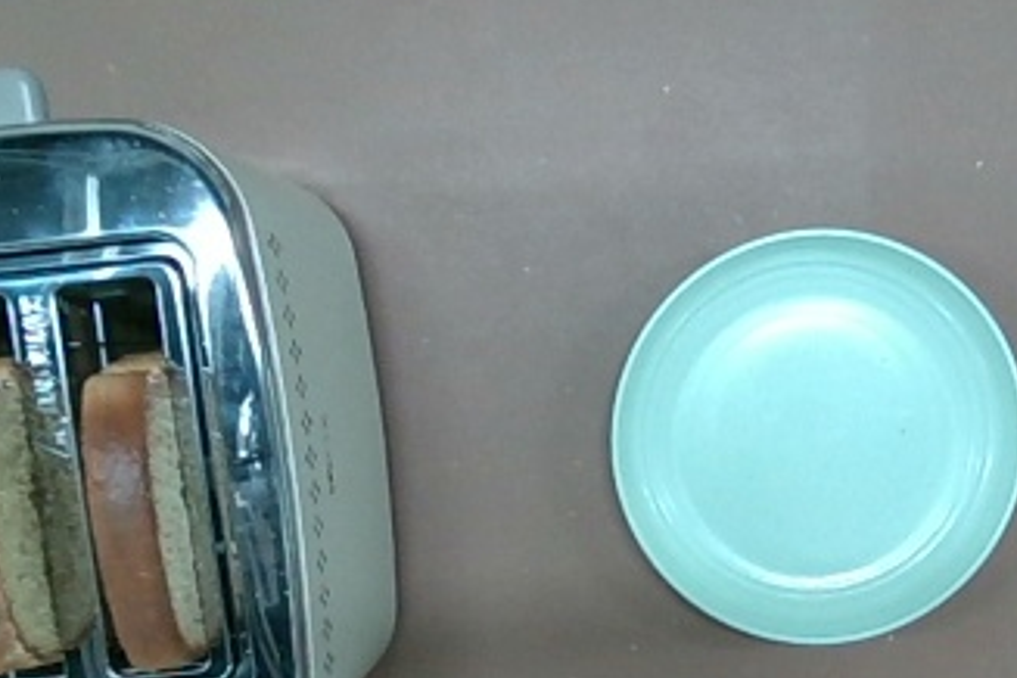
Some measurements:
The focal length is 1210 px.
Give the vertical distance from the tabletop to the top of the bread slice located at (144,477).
0.224 metres
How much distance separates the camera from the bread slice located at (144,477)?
0.377 metres
